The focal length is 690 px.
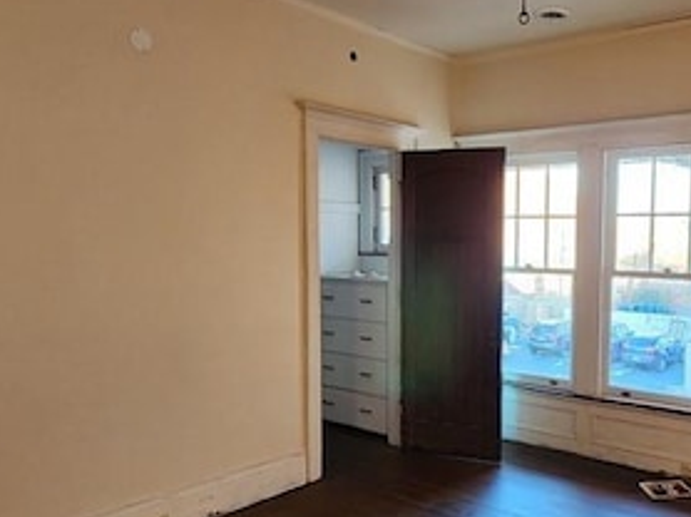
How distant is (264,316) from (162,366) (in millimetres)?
629

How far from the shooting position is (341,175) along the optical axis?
604 cm

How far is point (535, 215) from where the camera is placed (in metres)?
4.71

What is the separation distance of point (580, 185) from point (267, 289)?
2115mm

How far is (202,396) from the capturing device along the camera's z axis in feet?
12.1

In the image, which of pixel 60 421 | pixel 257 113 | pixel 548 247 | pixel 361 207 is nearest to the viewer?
pixel 60 421

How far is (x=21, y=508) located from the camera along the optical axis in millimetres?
3113

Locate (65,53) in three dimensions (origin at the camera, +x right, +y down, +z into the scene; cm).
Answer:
(-113, -85, 320)

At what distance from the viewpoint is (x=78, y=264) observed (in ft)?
10.6

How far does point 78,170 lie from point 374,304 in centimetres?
233

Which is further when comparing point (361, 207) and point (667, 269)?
point (361, 207)

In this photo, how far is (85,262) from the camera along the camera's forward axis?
3265 mm

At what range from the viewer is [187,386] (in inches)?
142

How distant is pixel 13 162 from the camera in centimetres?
307

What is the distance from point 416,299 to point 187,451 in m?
1.81

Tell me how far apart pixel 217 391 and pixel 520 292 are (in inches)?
87.9

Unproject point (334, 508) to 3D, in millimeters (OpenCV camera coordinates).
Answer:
(-33, 1365, 3762)

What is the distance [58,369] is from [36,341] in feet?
0.50

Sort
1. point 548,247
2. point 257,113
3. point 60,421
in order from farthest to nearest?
1. point 548,247
2. point 257,113
3. point 60,421

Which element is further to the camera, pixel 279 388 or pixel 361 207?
pixel 361 207

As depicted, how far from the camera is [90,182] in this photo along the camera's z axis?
328 centimetres

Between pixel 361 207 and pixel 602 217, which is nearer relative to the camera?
pixel 602 217

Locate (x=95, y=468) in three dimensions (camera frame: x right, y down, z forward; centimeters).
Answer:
(-108, 95, 332)
